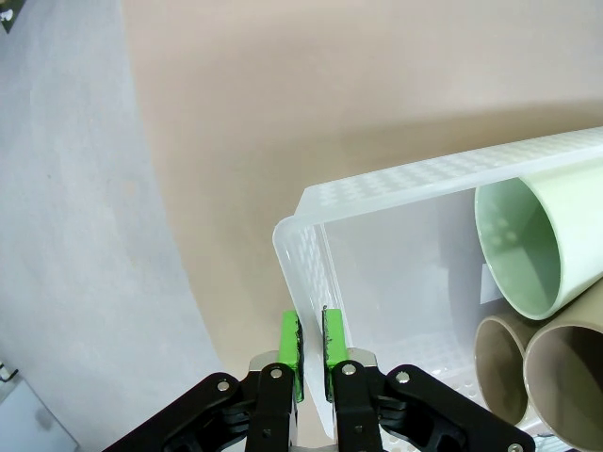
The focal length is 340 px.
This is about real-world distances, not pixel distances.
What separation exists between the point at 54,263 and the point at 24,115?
776 mm

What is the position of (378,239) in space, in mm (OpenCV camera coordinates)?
(53, 6, 232)

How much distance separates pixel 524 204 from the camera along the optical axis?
191mm

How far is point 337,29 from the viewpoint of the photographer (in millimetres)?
189

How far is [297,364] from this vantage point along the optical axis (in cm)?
11.6

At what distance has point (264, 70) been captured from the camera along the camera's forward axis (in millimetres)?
206

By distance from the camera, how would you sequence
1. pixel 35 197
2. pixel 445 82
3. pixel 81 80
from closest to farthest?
1. pixel 445 82
2. pixel 81 80
3. pixel 35 197

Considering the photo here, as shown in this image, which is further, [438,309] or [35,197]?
[35,197]

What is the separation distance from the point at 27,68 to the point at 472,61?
175.9 centimetres

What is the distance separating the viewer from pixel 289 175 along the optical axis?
0.23 meters

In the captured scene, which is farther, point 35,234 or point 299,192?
point 35,234

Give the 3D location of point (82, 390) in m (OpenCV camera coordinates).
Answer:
(-1.566, 1.142, 1.896)

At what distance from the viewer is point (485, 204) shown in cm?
19.7

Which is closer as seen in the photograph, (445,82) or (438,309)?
(445,82)

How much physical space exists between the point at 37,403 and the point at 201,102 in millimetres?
3460

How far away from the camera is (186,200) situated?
0.826 ft

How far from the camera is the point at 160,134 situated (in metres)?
0.23

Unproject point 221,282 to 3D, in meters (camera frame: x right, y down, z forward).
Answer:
(-0.066, 0.043, 0.277)

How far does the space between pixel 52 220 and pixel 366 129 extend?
66.91 inches

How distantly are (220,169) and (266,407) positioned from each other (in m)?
0.18

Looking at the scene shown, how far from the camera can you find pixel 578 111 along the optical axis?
0.18 meters

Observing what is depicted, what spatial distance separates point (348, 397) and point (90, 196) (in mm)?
1505

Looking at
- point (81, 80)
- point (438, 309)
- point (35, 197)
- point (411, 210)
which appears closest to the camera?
point (411, 210)
